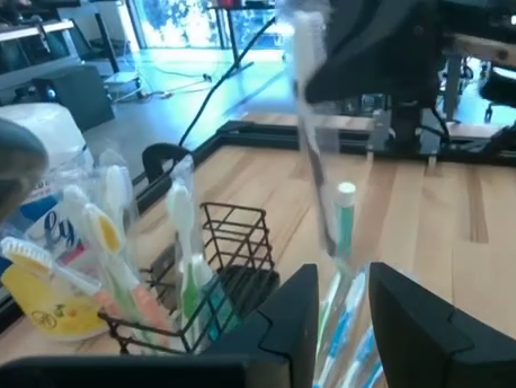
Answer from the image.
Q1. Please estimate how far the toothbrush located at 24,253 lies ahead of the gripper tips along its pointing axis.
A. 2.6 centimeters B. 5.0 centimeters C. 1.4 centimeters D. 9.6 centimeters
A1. D. 9.6 centimeters

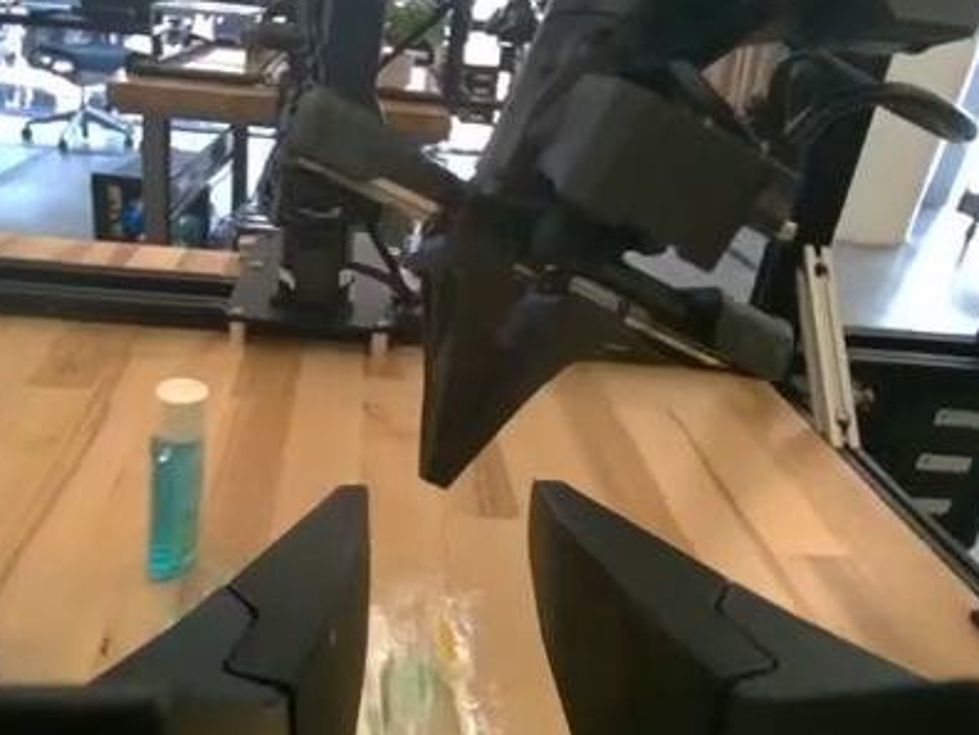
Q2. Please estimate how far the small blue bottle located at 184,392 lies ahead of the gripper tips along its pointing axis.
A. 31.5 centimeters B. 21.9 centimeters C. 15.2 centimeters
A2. B. 21.9 centimeters

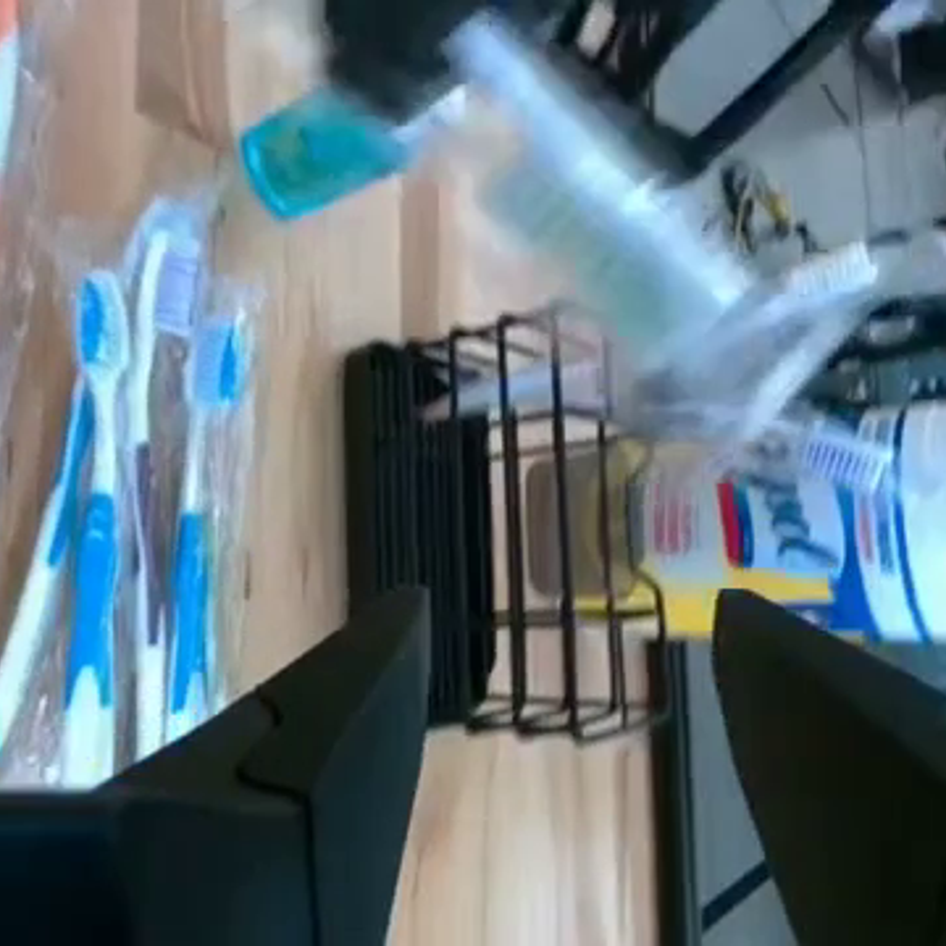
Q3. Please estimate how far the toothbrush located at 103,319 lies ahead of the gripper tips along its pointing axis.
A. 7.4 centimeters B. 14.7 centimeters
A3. B. 14.7 centimeters

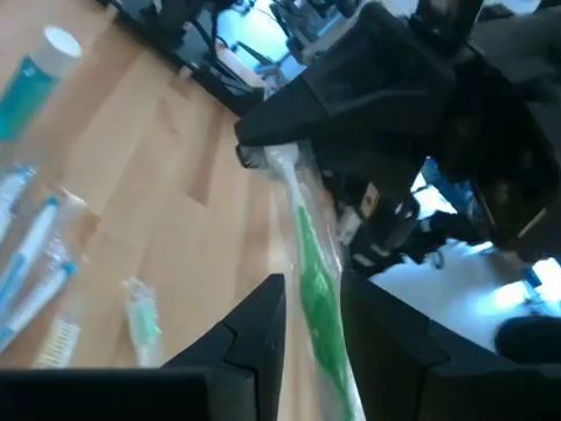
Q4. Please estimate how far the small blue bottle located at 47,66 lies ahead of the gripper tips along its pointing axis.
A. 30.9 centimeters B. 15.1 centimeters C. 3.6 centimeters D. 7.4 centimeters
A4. B. 15.1 centimeters

